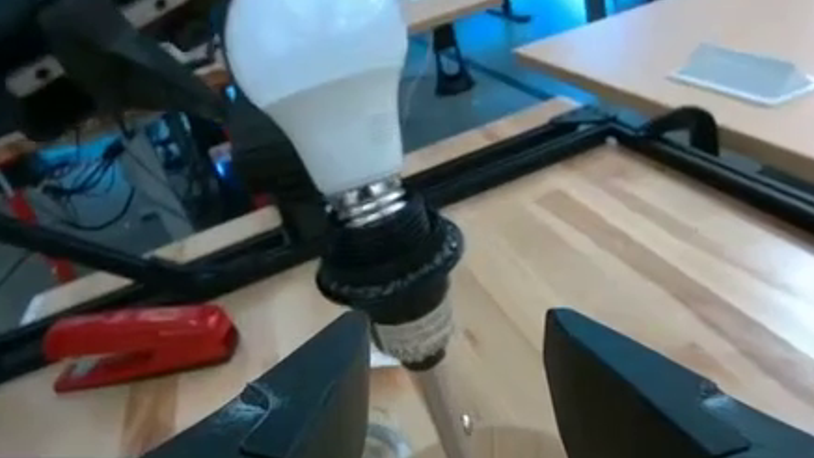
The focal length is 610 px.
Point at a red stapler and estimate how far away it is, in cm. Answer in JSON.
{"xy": [131, 343], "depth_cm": 53.4}
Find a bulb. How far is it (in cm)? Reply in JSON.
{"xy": [317, 25], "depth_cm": 17.1}
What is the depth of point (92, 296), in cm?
70.6
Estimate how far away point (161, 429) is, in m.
0.483
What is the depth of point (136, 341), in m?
0.533
